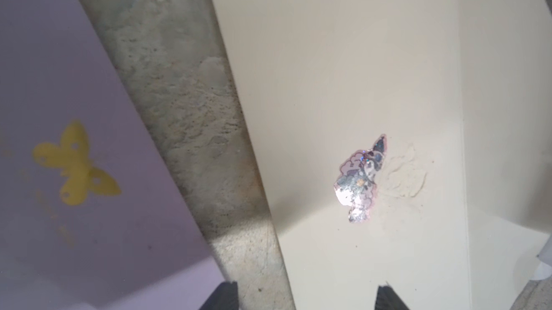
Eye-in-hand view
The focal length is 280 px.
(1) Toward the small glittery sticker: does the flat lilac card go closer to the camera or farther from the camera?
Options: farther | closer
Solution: farther
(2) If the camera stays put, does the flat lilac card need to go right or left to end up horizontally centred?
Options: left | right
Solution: right
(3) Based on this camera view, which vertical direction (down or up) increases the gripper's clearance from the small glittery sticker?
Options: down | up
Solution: down
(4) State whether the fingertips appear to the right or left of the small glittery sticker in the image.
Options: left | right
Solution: left
